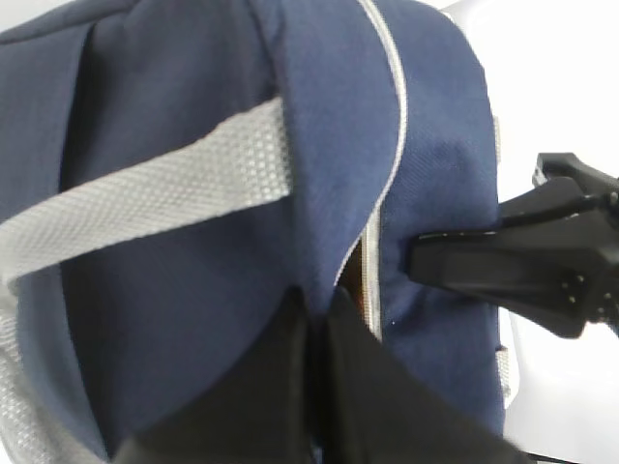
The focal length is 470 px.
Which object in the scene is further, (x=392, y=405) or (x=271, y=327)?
(x=271, y=327)

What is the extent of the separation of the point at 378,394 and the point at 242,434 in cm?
2.3

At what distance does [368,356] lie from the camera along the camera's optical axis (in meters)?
0.09

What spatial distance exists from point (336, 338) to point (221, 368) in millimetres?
48

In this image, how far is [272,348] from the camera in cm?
8.6

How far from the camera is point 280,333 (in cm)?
9.2

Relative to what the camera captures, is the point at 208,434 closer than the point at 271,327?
Yes

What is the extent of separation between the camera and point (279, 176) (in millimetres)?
100

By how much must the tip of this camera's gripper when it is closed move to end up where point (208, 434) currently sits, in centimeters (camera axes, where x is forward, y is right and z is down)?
(-6.2, -1.5, -0.5)

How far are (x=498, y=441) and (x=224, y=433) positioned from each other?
34mm

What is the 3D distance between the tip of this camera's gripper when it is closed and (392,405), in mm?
53

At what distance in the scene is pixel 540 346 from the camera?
0.82m

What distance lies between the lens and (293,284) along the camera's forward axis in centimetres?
11.7

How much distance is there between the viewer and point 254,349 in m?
0.09

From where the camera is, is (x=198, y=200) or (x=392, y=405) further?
(x=198, y=200)

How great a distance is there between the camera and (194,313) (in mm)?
126

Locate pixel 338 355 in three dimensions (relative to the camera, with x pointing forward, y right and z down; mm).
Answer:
(86, 5, 25)

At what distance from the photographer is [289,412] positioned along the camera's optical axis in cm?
6.6

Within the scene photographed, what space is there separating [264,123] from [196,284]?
0.05m

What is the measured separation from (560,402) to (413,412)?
0.92 m

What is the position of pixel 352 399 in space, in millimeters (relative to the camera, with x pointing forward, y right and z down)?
(70, 6, 27)

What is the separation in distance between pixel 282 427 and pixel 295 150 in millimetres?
56

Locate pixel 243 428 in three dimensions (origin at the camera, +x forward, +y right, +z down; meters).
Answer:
(0.060, -0.008, 0.027)
